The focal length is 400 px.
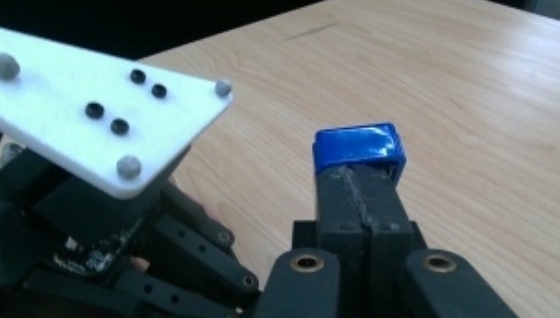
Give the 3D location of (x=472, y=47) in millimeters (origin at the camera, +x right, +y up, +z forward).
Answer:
(212, 123, 429)

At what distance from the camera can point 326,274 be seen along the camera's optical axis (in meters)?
0.067

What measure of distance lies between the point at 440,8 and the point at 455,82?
0.196 m

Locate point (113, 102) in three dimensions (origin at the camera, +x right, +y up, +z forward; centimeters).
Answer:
(-4.4, 1.5, 11.2)

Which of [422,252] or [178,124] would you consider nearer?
[422,252]

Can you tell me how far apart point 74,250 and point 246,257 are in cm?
12.0

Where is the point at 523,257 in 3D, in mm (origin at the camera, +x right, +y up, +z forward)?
(141, -57, 218)

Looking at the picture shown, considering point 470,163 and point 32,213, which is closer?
point 32,213

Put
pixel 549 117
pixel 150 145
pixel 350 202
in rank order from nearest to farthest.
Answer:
pixel 350 202 → pixel 150 145 → pixel 549 117

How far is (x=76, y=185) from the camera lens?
0.115m

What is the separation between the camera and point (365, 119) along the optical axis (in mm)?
341

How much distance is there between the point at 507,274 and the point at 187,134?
0.631 ft

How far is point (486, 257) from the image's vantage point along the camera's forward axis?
220mm

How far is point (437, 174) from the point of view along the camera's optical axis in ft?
0.913

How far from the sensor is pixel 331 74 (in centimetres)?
40.5

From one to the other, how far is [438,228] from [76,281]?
19.7 cm

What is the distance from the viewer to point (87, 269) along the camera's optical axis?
132mm

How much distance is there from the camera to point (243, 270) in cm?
16.7

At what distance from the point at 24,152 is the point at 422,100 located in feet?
1.028

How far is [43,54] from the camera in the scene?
0.358ft

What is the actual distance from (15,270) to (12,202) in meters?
0.023

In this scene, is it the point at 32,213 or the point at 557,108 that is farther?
the point at 557,108

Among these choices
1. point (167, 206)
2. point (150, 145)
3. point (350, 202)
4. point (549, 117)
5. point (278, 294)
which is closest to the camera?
point (278, 294)
